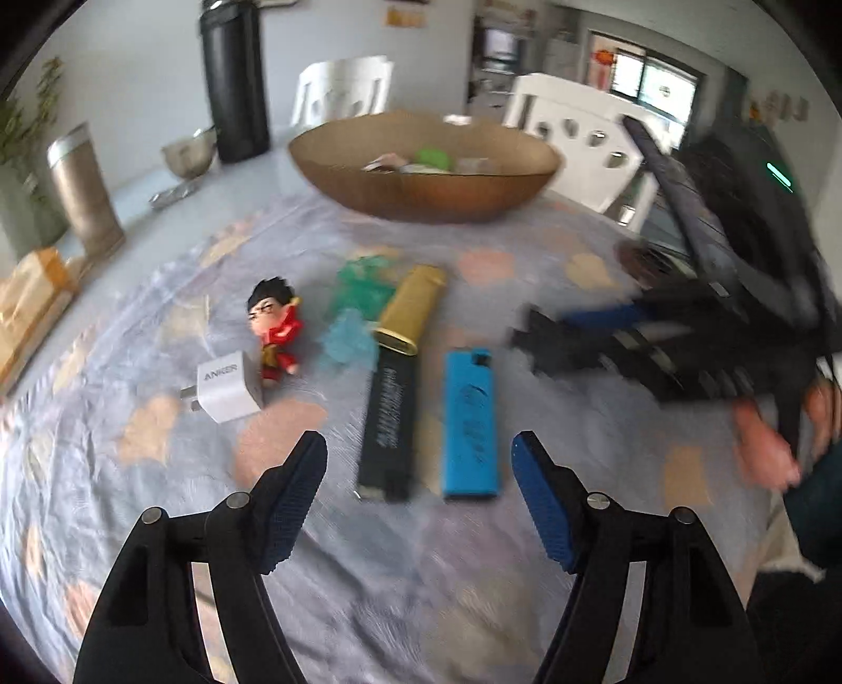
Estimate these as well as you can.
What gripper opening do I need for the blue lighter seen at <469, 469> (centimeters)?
Approx. 2.4 centimeters
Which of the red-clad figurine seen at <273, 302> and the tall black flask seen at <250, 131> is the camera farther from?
The tall black flask
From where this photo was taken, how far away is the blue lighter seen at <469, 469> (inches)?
Approx. 5.1 inches
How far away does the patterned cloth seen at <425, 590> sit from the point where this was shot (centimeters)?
Approx. 10.6 centimeters
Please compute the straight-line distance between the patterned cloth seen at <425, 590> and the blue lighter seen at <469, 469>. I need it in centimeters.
Approx. 5.6 centimeters
